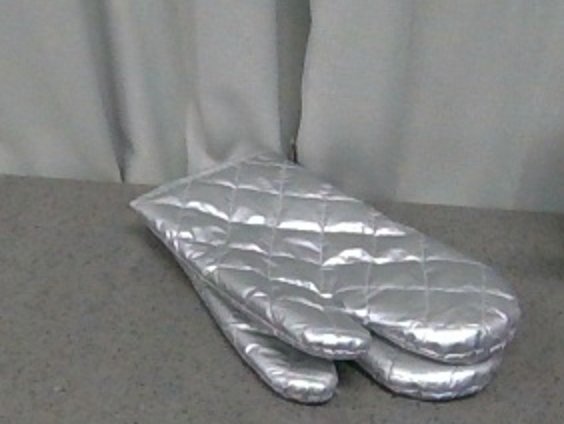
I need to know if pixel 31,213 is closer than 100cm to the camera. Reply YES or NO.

YES.

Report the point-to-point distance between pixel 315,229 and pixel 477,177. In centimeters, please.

18.2

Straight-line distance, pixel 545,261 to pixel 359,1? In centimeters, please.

25.7

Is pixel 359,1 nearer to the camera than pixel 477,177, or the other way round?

pixel 359,1

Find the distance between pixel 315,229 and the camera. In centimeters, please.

59.9

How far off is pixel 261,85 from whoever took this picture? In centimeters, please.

65.0

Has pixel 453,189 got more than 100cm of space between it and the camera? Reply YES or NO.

NO.

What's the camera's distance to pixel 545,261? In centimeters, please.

67.0

